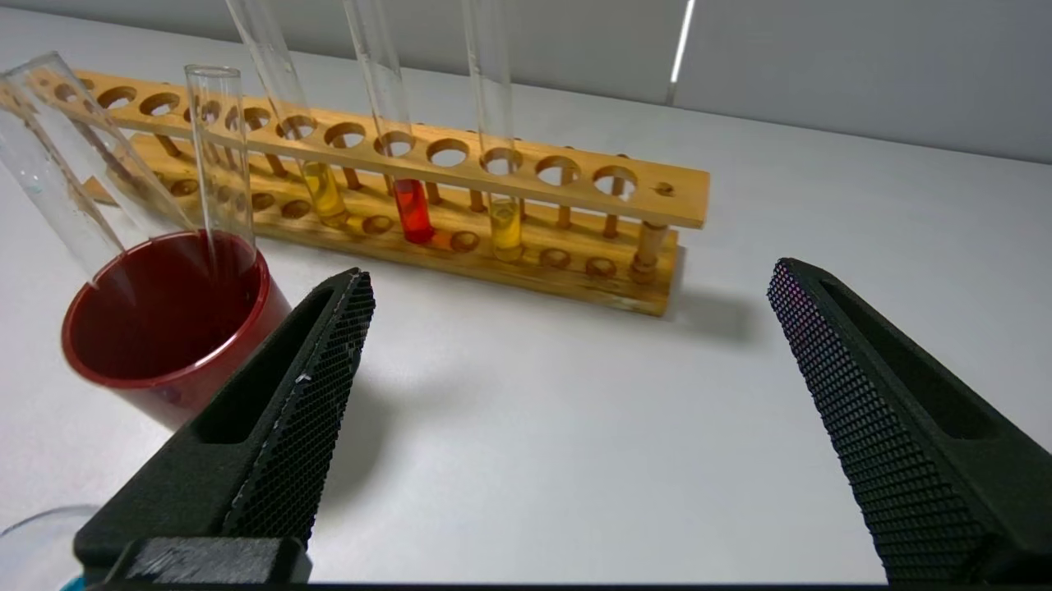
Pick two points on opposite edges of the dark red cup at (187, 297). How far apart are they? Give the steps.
Actual size ≈ 7.8 cm
Opposite edges: (107, 388), (240, 239)
Size in the image = √((240 - 107)² + (388 - 239)²) = 200 px
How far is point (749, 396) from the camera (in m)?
0.293
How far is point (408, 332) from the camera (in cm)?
31.8
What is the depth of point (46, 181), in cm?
20.4
